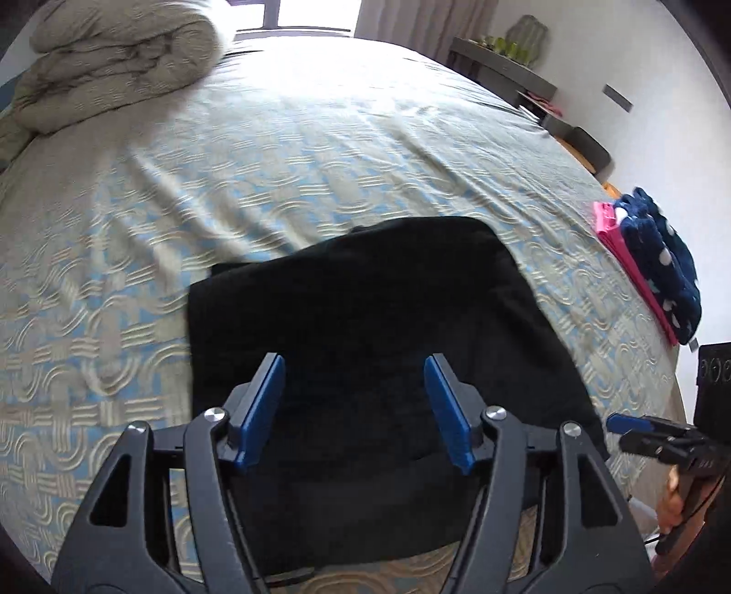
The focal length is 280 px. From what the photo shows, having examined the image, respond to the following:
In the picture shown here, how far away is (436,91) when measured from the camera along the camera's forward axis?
56.3cm

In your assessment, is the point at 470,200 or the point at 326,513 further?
the point at 470,200

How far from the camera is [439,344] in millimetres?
190

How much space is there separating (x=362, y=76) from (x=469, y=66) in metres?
2.314

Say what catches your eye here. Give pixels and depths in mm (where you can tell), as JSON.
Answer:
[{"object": "patterned bedspread", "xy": [229, 183], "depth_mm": 265}, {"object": "dark shelf", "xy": [503, 69], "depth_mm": 1380}, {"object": "rolled grey duvet", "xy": [114, 60]}, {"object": "black pants", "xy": [366, 329], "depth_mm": 184}]

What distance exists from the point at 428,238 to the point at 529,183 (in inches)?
12.34

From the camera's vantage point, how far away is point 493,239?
8.61 inches

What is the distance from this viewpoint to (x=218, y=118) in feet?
1.135

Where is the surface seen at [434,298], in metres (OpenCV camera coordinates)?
(0.059, 0.007, 0.201)

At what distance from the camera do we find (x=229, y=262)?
0.703 feet

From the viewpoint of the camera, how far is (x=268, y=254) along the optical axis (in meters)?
0.223

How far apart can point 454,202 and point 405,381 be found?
217 millimetres

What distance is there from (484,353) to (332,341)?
0.112 m

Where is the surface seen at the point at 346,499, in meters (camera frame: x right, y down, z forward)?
(-0.004, 0.119, 0.126)

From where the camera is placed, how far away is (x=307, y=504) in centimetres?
12.2

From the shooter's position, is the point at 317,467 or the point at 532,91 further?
the point at 532,91

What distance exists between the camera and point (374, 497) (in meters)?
0.127

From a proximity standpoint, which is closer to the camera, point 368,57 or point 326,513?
point 326,513
